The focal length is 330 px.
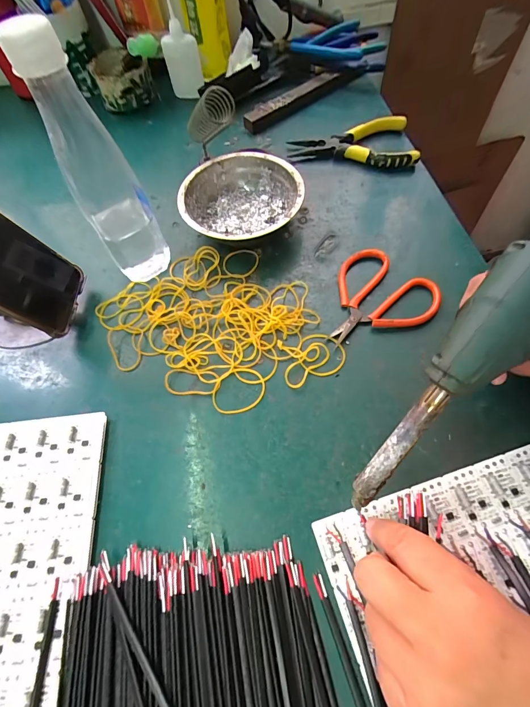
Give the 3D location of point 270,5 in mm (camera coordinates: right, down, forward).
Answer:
(7, -425, 409)

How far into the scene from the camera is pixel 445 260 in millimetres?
336

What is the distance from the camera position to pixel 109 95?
0.454 m

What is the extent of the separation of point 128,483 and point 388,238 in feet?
1.104

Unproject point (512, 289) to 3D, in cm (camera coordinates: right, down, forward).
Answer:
(12.5, -3.3, 16.9)

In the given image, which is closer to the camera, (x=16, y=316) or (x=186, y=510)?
(x=186, y=510)

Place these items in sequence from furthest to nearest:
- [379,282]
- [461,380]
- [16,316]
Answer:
[379,282] > [16,316] > [461,380]

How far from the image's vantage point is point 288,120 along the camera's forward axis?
1.395 feet

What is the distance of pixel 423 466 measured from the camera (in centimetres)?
25.1

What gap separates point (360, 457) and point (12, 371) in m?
0.315

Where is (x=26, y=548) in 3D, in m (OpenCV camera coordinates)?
(-0.166, 0.136, 0.234)

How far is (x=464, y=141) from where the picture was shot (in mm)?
684

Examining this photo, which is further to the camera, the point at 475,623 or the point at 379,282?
the point at 379,282

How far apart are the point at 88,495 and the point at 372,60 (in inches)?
21.84

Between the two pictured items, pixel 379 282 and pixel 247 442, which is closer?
pixel 247 442

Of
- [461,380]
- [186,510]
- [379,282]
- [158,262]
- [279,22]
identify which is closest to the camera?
[461,380]

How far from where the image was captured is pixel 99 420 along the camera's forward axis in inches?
10.92

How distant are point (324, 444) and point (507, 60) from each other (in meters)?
0.717

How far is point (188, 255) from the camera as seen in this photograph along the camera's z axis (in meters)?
0.366

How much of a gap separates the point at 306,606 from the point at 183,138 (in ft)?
1.703

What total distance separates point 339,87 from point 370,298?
1.024 feet

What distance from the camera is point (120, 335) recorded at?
328mm

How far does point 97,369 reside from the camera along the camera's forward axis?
1.014 ft
